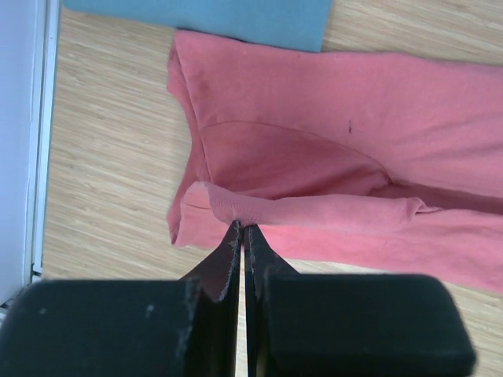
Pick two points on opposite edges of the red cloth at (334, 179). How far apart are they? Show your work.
Physical span ≈ 22.6 cm
Edge pixels: (324, 259), (352, 53)
Apparent span = sqrt((352 - 324)^2 + (259 - 53)^2) = 208 px
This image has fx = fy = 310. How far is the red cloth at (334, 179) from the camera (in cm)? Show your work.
Distance = focal length * physical span / apparent span = 310 * 22.6 / 208 = 33.7 cm
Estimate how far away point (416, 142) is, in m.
0.32
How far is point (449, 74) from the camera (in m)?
0.29
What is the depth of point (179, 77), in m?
0.32
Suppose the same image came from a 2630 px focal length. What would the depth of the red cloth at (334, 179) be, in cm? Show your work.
Distance = focal length * physical span / apparent span = 2630 * 22.6 / 208 = 285.8 cm
